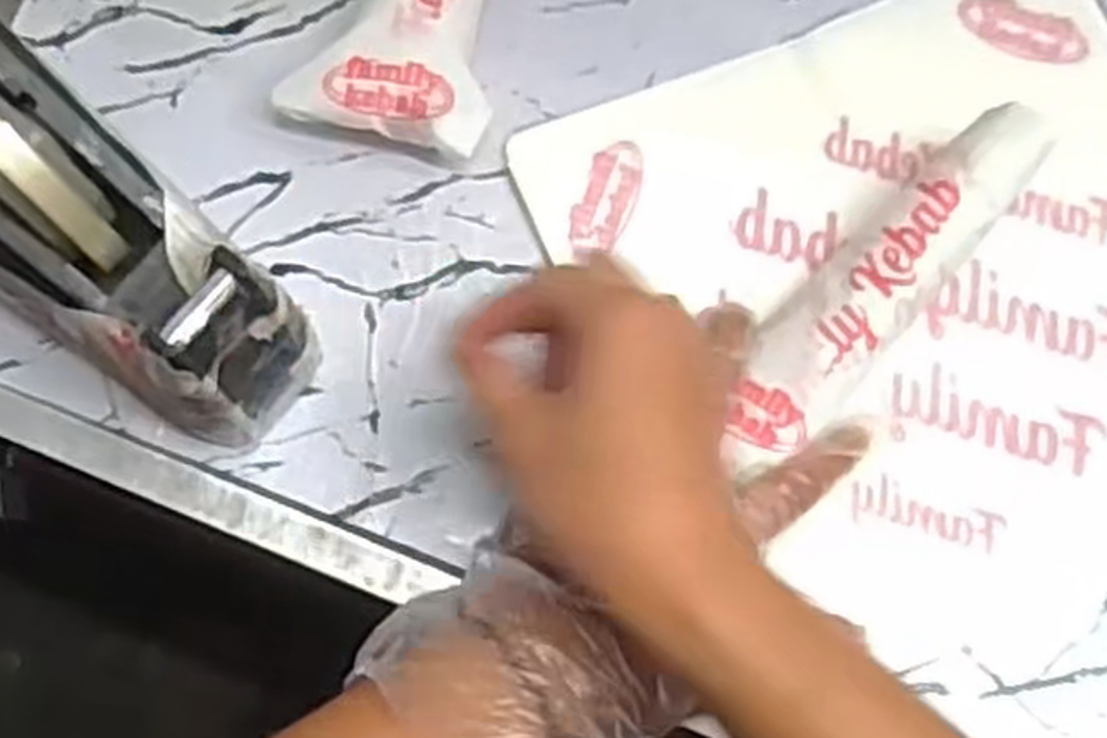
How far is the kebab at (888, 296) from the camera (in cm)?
48.6
